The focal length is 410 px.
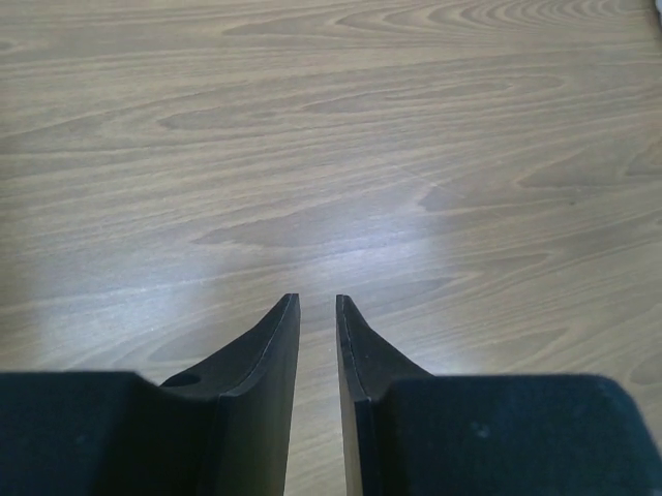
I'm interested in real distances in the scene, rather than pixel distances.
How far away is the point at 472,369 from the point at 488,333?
36 mm

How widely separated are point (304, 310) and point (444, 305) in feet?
0.403

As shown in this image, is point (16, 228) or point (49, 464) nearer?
point (49, 464)

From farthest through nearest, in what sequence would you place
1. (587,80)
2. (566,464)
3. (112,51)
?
(587,80), (112,51), (566,464)

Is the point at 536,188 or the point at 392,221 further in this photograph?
the point at 536,188

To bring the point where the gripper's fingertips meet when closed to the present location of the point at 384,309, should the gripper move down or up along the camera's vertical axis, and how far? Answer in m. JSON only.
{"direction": "down", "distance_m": 0.028}

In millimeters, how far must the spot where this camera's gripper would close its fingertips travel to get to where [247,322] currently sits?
173

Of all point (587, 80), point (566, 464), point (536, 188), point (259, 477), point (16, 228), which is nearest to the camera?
point (566, 464)

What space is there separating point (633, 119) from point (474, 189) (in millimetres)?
220

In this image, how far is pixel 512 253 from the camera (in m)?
0.374

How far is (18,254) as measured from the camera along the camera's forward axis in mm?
274

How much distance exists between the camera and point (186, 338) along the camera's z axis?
0.296 metres

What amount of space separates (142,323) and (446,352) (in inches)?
9.60

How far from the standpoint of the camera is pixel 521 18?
40.5cm

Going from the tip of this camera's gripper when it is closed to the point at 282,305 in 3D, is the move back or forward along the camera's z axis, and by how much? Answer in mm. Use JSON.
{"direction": "back", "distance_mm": 21}

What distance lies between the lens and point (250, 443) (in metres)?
0.065

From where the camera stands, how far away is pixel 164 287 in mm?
295

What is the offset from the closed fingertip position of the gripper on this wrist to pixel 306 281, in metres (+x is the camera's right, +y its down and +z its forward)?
(-0.015, 0.004, 0.173)

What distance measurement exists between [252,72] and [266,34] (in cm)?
3.7

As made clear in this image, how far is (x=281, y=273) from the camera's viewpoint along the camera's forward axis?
318mm

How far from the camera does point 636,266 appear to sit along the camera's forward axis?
16.19 inches

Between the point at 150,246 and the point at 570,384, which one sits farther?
the point at 150,246

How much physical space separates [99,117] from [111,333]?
0.158 metres

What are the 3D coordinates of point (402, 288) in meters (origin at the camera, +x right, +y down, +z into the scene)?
(0.058, 0.030, 0.343)

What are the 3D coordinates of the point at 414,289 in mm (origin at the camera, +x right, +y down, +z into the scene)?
(69, 31, 345)

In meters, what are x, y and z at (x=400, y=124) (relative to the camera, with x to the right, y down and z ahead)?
(0.059, -0.114, 0.357)

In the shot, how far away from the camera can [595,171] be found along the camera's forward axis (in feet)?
1.343
